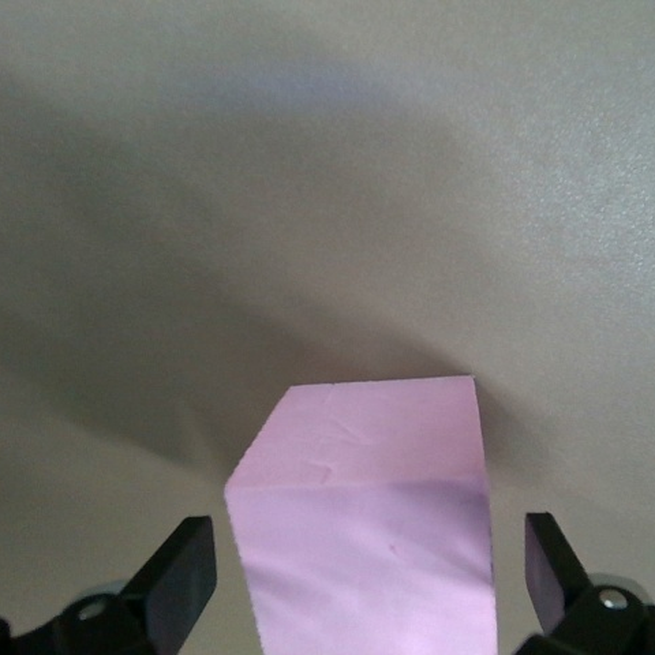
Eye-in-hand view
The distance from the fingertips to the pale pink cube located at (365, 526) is 3.8 cm.
